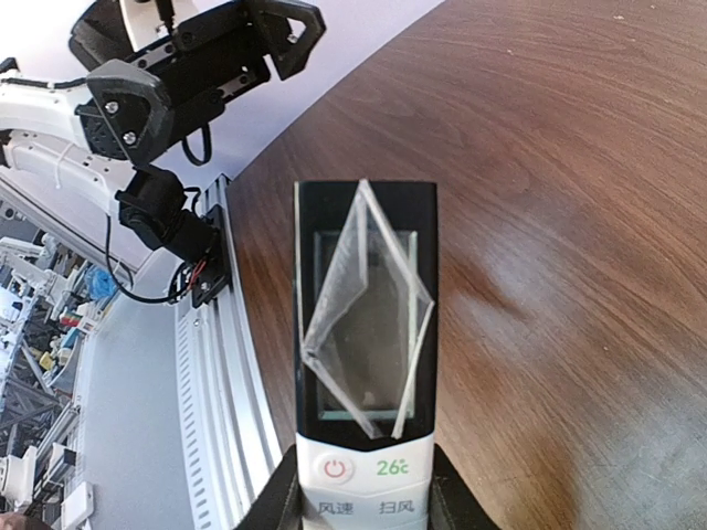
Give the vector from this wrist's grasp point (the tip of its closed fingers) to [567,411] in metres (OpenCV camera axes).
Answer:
(0.108, 0.024, 0.075)

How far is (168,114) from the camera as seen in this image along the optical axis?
143 millimetres

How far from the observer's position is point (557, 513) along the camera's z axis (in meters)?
0.140

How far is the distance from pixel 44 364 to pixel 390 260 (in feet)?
6.956

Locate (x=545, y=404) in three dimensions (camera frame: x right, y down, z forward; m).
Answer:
(0.101, 0.077, 0.176)

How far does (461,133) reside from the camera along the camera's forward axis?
13.01 inches

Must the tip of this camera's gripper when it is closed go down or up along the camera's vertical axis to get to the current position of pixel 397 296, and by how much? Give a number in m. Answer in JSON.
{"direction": "up", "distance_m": 0.048}

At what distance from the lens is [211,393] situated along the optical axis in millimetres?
341

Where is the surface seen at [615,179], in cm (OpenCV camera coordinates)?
(17.8, -5.8, 21.3)

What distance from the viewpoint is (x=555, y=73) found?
0.298m

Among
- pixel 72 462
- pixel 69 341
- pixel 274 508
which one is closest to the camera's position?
pixel 274 508

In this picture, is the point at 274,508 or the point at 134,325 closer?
the point at 274,508

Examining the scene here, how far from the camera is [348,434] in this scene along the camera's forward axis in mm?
69

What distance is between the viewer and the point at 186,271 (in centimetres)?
52.3

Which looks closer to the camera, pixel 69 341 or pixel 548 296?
pixel 548 296

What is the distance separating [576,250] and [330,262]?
0.199m

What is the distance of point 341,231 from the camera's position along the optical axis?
7.0 centimetres

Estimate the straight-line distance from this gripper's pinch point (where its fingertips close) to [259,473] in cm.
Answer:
22.0

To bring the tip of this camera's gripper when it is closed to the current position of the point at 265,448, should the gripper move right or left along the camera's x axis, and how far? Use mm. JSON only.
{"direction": "left", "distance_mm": 77}

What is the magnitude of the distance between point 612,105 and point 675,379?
221mm

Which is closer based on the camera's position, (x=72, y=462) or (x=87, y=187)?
(x=87, y=187)

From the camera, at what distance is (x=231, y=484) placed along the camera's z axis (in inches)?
10.54

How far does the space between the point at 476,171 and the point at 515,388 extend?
0.179 m

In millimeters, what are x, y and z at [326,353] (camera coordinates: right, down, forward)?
(-6, 17, 69)

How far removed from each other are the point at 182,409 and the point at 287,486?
0.357 metres

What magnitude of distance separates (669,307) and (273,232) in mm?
394

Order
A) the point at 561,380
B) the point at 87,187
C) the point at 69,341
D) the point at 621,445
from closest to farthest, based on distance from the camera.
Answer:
the point at 621,445 < the point at 561,380 < the point at 87,187 < the point at 69,341
